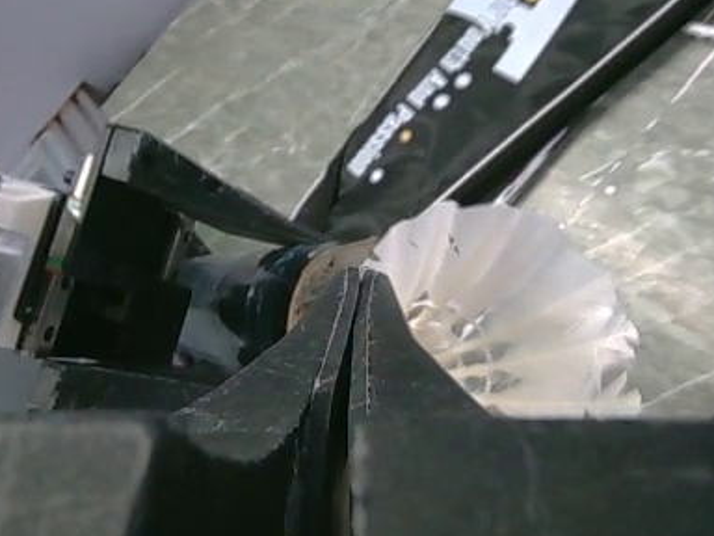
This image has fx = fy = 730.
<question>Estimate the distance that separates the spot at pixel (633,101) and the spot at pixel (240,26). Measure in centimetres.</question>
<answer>roughly 41.4 centimetres</answer>
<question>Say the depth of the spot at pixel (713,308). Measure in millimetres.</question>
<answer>The spot at pixel (713,308) sits about 455 millimetres away.</answer>
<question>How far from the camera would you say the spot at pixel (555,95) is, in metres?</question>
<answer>About 0.521 metres.</answer>
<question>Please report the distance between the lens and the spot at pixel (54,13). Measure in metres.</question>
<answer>The spot at pixel (54,13) sits about 0.760 metres away.</answer>
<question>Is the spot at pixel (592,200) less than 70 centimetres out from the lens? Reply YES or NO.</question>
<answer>YES</answer>
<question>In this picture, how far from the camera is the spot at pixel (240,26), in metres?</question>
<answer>About 0.743 metres.</answer>
